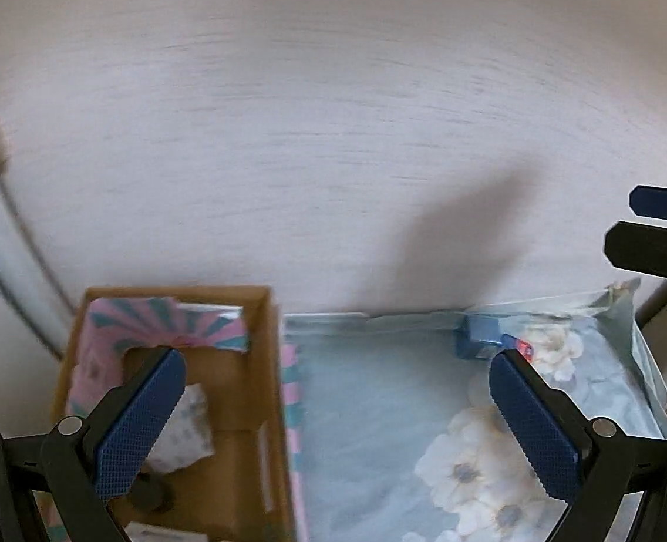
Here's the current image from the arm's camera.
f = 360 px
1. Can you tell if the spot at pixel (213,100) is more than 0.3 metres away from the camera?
no
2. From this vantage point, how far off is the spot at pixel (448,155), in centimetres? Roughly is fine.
25 centimetres
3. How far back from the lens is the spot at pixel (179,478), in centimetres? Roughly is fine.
27 centimetres
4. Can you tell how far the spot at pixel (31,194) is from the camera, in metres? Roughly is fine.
0.20 metres
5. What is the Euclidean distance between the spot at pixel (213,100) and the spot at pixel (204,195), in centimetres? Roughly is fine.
8 centimetres
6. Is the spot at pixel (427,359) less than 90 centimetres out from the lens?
yes
